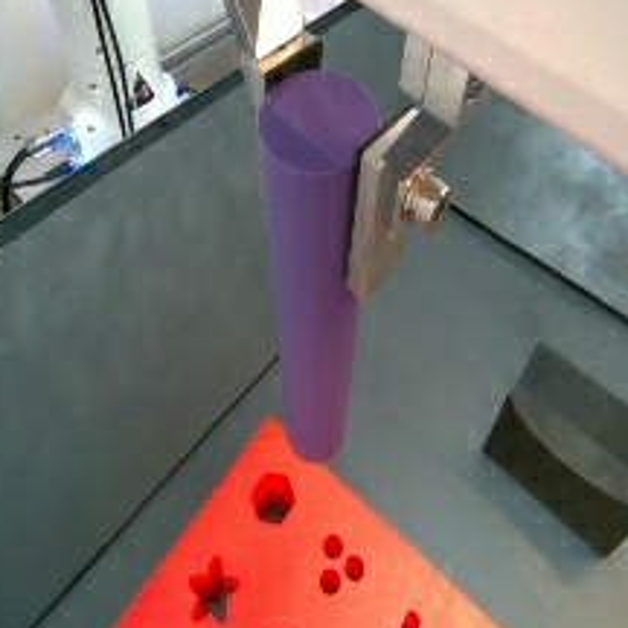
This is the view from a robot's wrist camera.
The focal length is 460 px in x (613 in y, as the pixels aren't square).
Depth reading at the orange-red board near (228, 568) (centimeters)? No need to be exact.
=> 34
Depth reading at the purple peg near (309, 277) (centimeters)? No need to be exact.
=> 14
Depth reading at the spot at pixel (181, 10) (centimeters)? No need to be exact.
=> 91
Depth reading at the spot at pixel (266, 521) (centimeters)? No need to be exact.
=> 40
